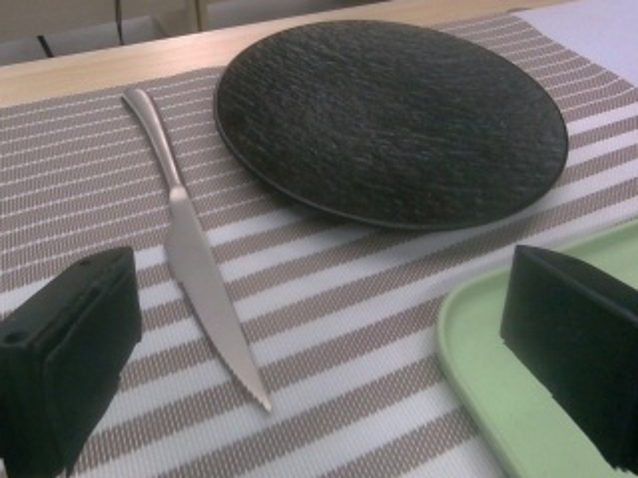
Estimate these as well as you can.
Question: Okay, the spot at pixel x=375, y=255 versus the spot at pixel x=619, y=212: which one's closer to the camera?
Answer: spot at pixel x=375, y=255

Question: Give an estimate of the distance between the spot at pixel x=533, y=301 and the spot at pixel x=166, y=425. In cm, please.
Answer: 13.5

Question: Depth to the spot at pixel x=425, y=222, please. In cm, please.
Answer: 21.1

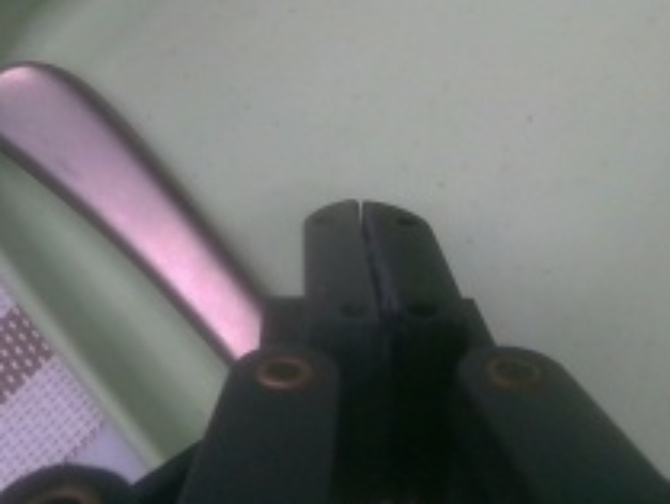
Question: Okay, the spot at pixel x=501, y=431 versus the spot at pixel x=213, y=386: which one's closer to the camera?
Answer: spot at pixel x=501, y=431

Question: Give an estimate of the distance between the spot at pixel x=203, y=181 and the spot at pixel x=594, y=120. In cm, please.
Answer: 6.8

Question: Depth to the spot at pixel x=594, y=120, please. In cm, please.
Answer: 12.0

